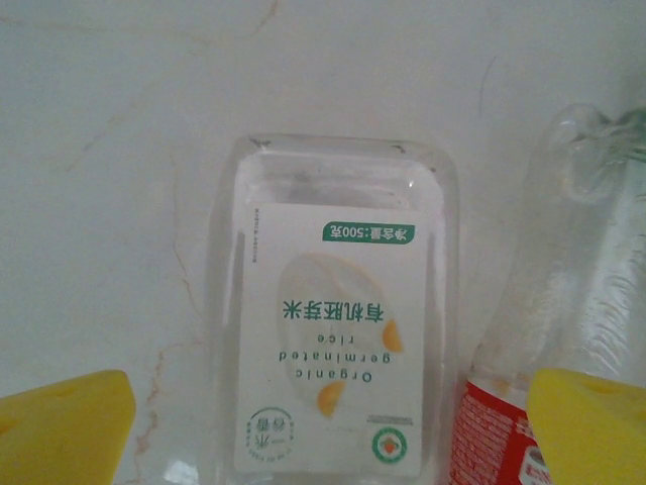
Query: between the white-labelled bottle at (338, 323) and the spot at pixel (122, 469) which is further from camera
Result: spot at pixel (122, 469)
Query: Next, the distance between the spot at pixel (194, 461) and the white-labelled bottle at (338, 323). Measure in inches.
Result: 4.1
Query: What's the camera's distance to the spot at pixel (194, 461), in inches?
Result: 6.8
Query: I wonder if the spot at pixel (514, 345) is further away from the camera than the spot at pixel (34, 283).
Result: no
